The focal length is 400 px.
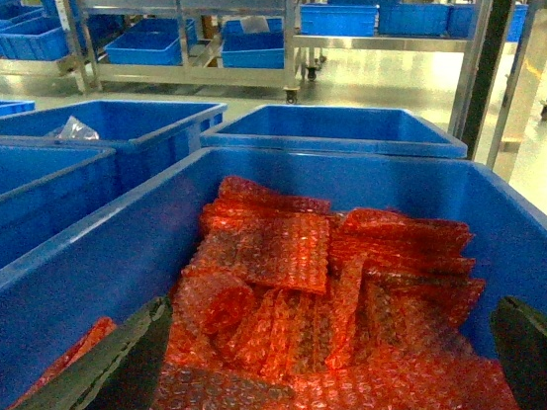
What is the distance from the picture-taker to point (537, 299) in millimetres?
272

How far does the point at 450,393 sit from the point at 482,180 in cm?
26.1

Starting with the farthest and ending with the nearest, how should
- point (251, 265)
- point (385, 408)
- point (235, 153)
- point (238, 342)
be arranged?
point (235, 153), point (251, 265), point (238, 342), point (385, 408)

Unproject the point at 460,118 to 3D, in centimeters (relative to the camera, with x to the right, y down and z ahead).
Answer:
(35.3, -16.5, 73.7)

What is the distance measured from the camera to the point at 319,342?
11.55 inches

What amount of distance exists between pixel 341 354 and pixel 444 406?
0.255 feet

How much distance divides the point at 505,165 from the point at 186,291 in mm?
667

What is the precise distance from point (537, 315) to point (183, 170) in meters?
0.384

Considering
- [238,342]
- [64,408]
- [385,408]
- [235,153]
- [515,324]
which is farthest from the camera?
[235,153]

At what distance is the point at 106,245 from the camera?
0.300m

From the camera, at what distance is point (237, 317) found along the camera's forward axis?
0.315 metres

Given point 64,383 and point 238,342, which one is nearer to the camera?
point 64,383

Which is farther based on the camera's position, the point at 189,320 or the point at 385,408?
the point at 189,320

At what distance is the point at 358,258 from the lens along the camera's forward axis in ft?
1.294

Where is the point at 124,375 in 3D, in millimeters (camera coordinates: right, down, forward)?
(-29, 33, 76)

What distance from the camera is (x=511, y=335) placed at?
8.9cm

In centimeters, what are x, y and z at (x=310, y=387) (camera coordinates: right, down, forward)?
(2.3, 11.4, 24.0)

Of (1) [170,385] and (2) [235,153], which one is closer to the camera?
(1) [170,385]

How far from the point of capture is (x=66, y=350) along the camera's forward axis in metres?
0.257

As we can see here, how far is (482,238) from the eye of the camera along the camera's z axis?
38.4 centimetres

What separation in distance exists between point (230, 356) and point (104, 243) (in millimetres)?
125

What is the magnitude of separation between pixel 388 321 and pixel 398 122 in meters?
0.674

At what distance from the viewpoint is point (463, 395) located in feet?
0.723
